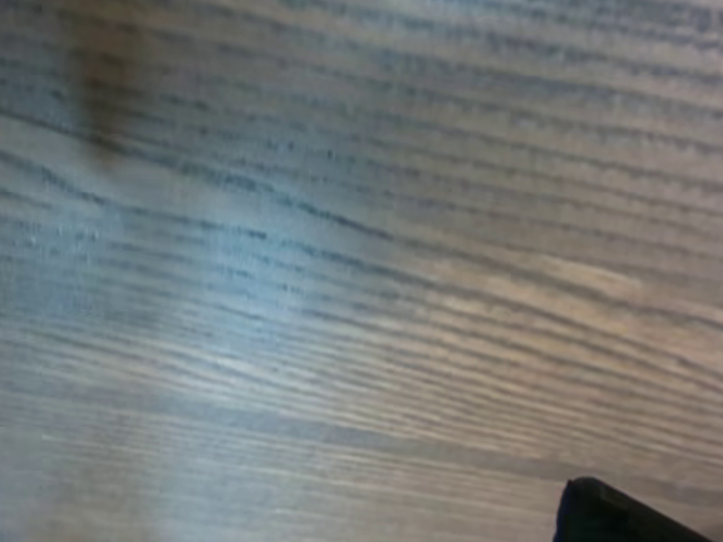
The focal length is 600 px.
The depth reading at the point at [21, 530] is 19.0 centimetres.
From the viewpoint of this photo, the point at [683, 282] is 15.5 centimetres away.
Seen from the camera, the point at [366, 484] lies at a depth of 19.7 centimetres.
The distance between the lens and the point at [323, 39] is 10.3 centimetres.
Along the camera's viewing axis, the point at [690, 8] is 11.1 centimetres out.
